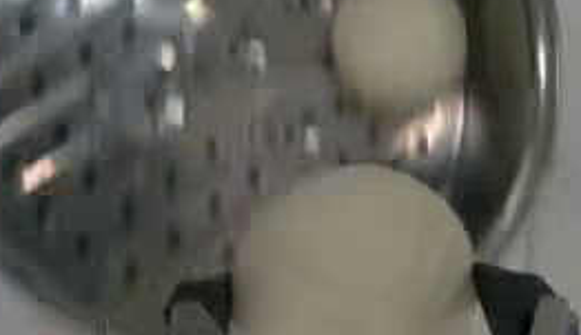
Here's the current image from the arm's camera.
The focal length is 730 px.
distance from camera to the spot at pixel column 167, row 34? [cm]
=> Approx. 35.4 centimetres.
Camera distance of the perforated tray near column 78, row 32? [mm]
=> Approx. 338 millimetres.
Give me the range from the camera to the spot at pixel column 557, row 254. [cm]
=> Approx. 60.1 centimetres.
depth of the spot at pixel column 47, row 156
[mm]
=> Approx. 326 millimetres.
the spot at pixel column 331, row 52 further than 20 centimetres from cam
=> Yes.
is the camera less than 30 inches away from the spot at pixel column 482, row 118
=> Yes.
